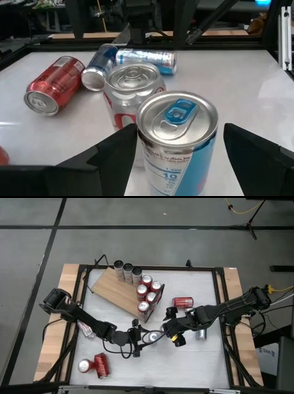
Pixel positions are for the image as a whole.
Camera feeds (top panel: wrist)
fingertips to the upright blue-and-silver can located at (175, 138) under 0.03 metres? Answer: Yes
